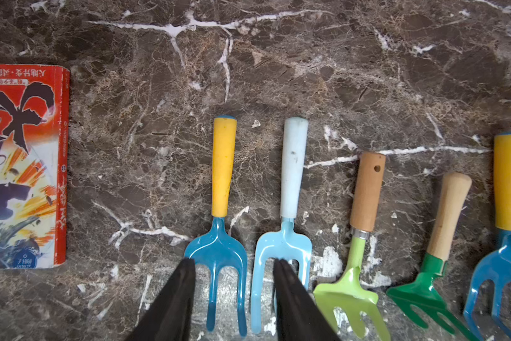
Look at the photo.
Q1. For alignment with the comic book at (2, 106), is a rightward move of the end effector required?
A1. Nope

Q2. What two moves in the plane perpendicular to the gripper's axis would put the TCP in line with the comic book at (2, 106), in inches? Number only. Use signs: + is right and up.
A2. (-9.8, 0.9)

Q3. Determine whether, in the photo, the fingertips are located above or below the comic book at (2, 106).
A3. Below

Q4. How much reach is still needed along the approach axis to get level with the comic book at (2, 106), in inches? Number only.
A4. 6.4

